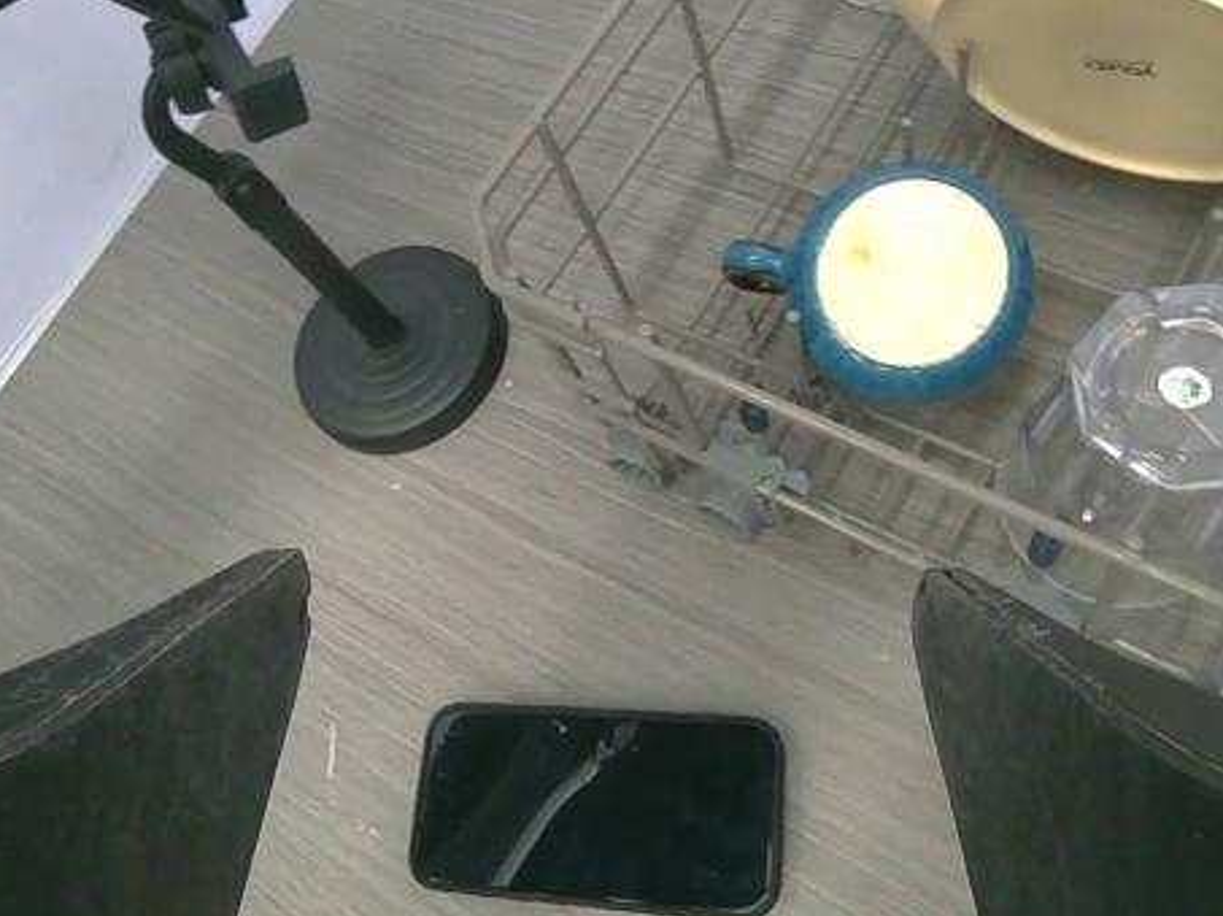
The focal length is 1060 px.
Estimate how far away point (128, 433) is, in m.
0.568
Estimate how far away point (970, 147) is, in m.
0.490
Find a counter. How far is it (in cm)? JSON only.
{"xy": [109, 498], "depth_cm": 55.4}
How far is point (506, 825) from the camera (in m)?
0.422
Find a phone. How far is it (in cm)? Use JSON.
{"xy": [600, 809], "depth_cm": 41.5}
